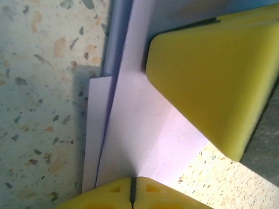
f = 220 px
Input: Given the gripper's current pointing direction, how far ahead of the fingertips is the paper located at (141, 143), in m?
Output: approximately 0.006 metres
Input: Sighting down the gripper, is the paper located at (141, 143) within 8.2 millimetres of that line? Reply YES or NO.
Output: NO
